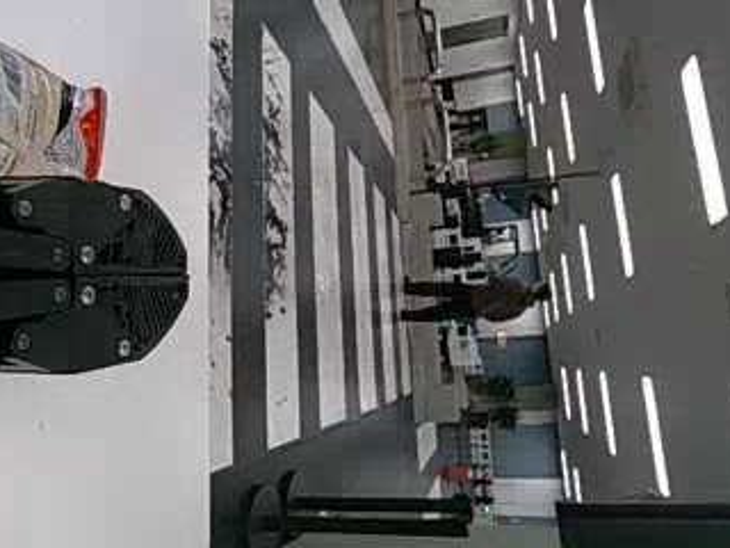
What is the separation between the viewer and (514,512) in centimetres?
1281.2

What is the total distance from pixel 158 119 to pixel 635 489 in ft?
25.311

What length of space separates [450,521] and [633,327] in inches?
199.08

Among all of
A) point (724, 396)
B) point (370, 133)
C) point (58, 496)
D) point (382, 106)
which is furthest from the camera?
point (382, 106)

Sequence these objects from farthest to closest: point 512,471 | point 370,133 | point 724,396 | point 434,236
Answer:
1. point 512,471
2. point 434,236
3. point 370,133
4. point 724,396

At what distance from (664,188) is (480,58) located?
897.9 cm

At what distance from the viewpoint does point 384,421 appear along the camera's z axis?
182.56 inches

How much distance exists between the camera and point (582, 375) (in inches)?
378.87

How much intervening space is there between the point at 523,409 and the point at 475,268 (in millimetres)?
5425

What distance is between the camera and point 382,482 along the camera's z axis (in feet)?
14.269

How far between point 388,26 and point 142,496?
7.553 metres

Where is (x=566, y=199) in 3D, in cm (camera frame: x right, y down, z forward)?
(377.6, -139.6, 946.5)

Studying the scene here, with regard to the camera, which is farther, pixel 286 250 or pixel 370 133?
pixel 370 133

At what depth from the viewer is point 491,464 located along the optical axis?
1325.3 centimetres

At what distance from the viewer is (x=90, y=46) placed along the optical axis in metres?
0.409

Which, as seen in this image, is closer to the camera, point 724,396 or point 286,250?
point 286,250

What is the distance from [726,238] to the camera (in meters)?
3.586

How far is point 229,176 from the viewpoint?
2172 mm

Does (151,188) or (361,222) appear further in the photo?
(361,222)

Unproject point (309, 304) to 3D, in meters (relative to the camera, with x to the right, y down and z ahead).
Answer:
(-0.344, 0.187, 3.017)

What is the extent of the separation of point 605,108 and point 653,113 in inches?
64.27

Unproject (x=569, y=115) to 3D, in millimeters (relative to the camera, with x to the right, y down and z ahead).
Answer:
(3395, -2651, 8392)

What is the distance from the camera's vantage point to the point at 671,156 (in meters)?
4.393
